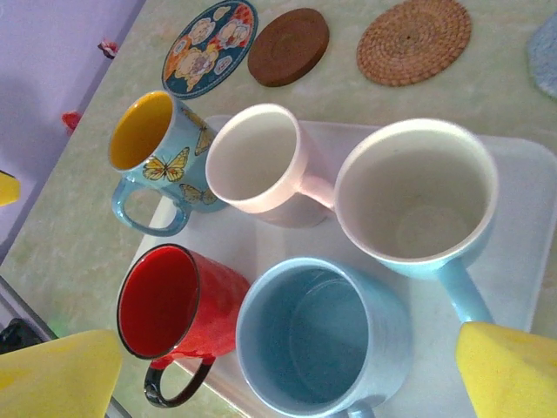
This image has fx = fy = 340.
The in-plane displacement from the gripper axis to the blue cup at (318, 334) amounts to 3 cm right and 13 cm down.
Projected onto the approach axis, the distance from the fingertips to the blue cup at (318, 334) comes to 14 cm.
